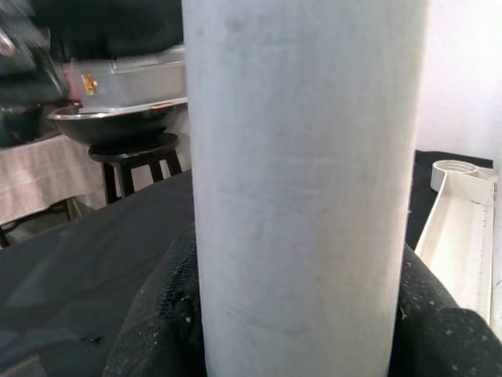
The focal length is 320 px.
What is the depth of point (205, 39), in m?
0.052
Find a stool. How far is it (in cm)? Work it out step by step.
Location: (122, 157)
Opposite edges: (103, 174), (175, 147)
Size in the image = sqrt((175 - 103)^2 + (174 - 147)^2) = 77 px
Real size: about 20.3 cm
Distance = focal length * real size / size in the image = 320 * 20.3 / 77 = 84.4 cm
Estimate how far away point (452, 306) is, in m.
0.061
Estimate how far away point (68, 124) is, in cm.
78.6
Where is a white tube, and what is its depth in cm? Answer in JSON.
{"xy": [302, 86], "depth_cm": 4.7}
